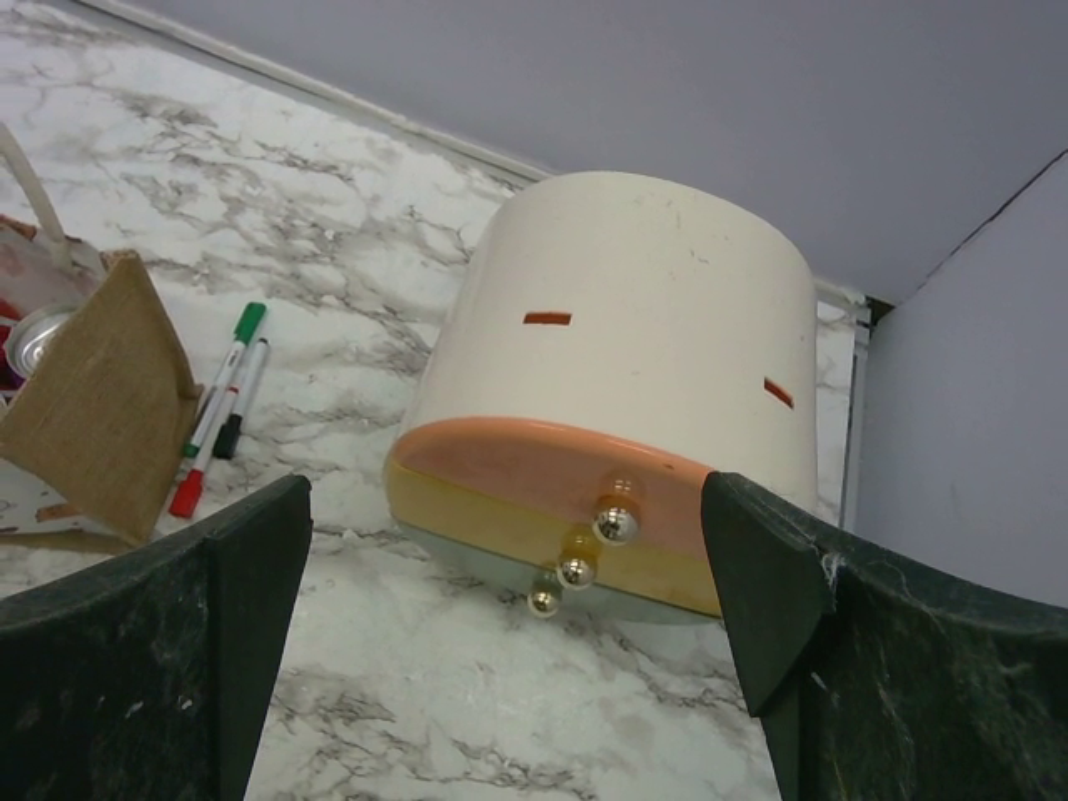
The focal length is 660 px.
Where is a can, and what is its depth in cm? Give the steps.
Position in the image: (27, 341)
Edge pixels: (10, 368), (53, 306)
Size in the image = sqrt((53 - 10)^2 + (368 - 306)^2) = 75 px
Real size ≈ 4.3 cm
Distance = focal length * real size / size in the image = 660 * 4.3 / 75 = 37.8 cm
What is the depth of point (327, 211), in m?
0.61
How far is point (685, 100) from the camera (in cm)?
59.3
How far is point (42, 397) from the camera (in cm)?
33.8
